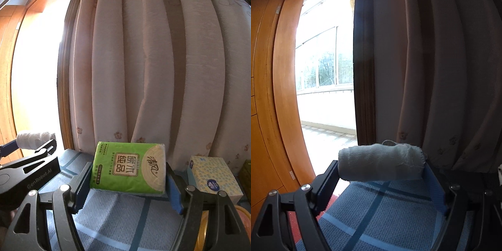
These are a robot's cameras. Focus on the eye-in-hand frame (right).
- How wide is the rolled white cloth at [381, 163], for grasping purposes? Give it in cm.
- 3.3 centimetres
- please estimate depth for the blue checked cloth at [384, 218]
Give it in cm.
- 15.6 centimetres
